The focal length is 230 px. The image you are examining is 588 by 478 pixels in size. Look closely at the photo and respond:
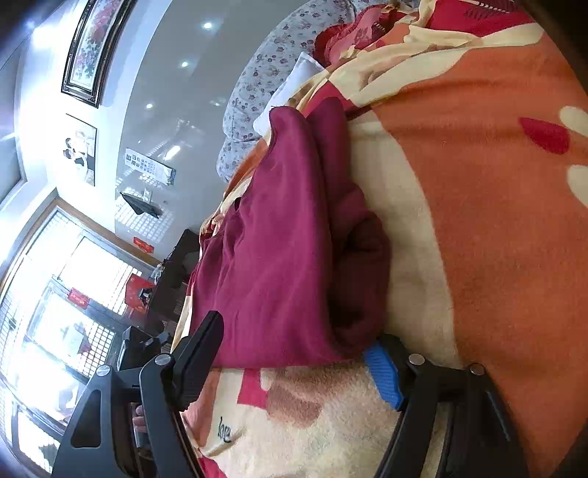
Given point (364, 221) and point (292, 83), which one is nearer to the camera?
point (364, 221)

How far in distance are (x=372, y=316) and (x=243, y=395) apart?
0.476ft

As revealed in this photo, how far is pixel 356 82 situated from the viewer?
27.5 cm

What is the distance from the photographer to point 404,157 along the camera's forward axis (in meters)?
0.122

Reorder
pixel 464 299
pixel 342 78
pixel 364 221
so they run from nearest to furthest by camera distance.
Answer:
pixel 464 299 < pixel 364 221 < pixel 342 78

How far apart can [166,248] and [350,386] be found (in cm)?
260.4

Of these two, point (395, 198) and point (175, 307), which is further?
point (175, 307)

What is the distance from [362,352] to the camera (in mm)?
92

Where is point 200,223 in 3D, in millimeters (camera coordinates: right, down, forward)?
(-818, -258, 1923)

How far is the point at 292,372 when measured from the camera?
13.2 centimetres

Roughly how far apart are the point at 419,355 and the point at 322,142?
15.2cm

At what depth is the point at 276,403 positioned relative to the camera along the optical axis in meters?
0.127

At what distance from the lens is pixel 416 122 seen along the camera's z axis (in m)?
0.119

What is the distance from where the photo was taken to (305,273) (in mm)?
109

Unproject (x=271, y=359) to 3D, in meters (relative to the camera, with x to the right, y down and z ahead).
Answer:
(-0.012, 0.068, 0.130)

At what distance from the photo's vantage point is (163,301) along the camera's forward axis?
160.0 cm
